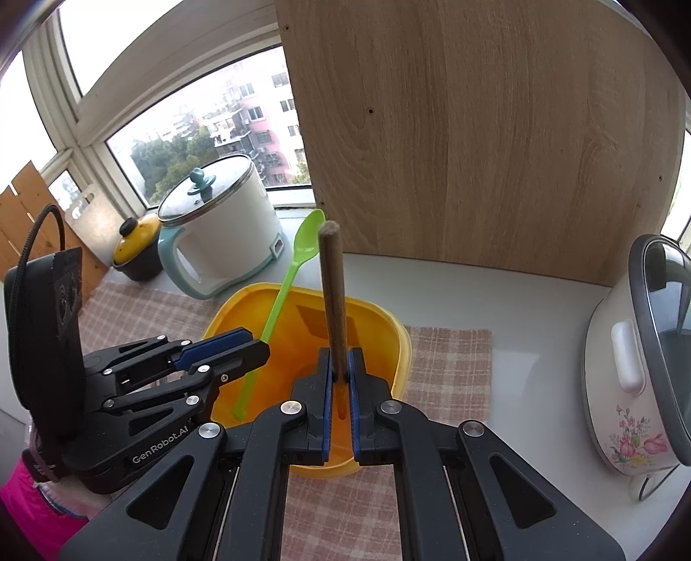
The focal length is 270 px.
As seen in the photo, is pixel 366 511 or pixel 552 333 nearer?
pixel 366 511

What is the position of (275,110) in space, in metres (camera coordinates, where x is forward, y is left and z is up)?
(0.372, 0.111, 0.301)

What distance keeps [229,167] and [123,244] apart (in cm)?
30.4

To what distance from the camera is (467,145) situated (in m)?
0.23

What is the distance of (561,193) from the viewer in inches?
8.72

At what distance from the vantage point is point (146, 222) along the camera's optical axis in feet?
1.45

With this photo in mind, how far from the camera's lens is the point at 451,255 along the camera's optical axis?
34.6cm

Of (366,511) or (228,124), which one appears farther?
(228,124)

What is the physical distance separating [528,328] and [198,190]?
0.48 m

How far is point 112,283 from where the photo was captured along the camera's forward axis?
0.51m

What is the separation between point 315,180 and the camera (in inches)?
12.90

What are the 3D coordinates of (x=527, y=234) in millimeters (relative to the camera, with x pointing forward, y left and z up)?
(279, -242, 68)

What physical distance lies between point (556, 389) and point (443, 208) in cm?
26.4

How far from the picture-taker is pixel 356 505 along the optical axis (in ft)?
0.64

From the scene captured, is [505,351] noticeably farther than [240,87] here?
No

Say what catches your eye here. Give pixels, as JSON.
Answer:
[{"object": "brown chopstick", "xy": [332, 292]}]

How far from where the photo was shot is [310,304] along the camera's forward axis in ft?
0.66

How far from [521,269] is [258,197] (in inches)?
15.46
